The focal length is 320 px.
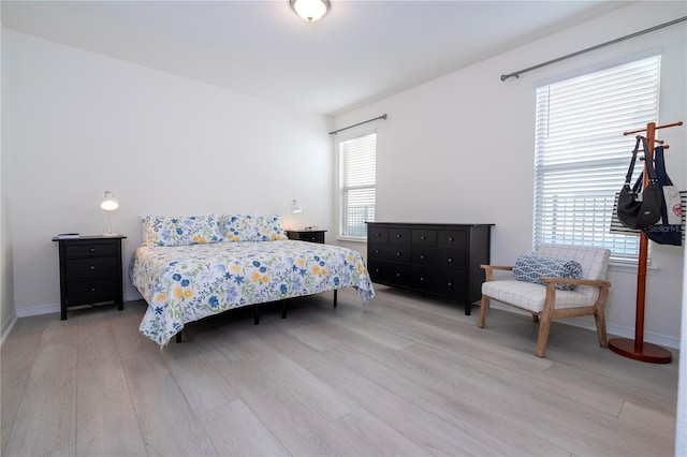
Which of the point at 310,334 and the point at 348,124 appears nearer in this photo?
the point at 310,334

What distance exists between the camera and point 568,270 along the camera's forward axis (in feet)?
8.15

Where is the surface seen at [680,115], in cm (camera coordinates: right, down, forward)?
(251, -85, 237)

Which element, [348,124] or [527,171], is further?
[348,124]

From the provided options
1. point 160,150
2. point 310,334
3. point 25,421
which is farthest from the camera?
point 160,150

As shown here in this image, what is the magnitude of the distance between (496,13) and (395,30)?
0.84 meters

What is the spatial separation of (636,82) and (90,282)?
515 cm

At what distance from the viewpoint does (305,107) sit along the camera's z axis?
16.4 ft

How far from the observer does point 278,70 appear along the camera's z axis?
146 inches

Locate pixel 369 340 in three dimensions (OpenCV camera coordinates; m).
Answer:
(0.21, 0.89, 2.50)

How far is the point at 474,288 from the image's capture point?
3.25m

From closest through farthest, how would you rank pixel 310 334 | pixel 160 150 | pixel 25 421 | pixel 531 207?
1. pixel 25 421
2. pixel 310 334
3. pixel 531 207
4. pixel 160 150

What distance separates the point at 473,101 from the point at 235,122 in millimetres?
3074

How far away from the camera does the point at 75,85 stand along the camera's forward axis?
129 inches

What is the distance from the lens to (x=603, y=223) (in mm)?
2725

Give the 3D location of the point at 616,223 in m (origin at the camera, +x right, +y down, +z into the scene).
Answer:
(2.13, -0.04, 2.47)

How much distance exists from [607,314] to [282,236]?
3.50 m

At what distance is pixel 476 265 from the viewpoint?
326cm

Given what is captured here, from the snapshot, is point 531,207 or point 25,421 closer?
point 25,421

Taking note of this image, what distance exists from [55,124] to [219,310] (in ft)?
8.75

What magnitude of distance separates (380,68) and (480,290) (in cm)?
271

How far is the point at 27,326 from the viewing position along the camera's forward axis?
9.09 ft

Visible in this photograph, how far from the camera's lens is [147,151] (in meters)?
3.72
